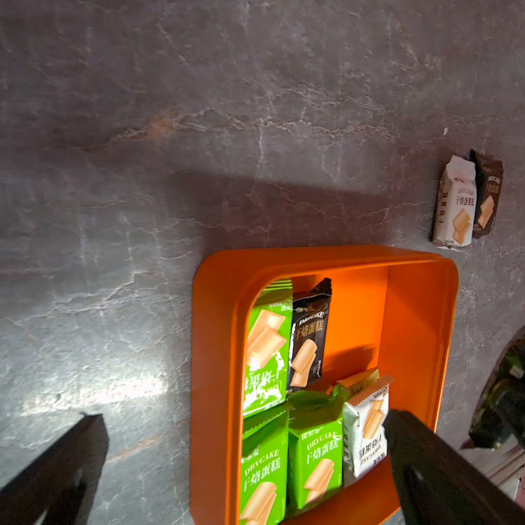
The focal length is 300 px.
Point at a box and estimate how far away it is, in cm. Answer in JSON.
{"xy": [391, 320], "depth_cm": 27.0}
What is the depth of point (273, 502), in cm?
19.3
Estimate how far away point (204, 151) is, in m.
0.167
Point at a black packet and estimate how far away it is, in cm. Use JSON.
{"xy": [487, 166], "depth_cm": 31.4}
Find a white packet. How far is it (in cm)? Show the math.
Location: (458, 190)
Edge pixels: (450, 246), (462, 158)
Size in the image = √((462 - 450)² + (246 - 158)²) = 89 px
True size ≈ 8.3 cm
Distance from the camera = focal length × true size / size in the image = 300 × 8.3 / 89 = 28.0 cm
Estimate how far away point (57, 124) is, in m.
0.132
